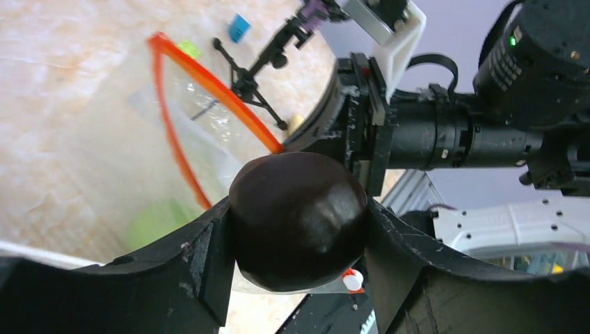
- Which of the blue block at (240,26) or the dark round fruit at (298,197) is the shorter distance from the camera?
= dark round fruit
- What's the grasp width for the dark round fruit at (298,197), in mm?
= 52
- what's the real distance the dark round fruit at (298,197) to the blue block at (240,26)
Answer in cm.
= 51.7
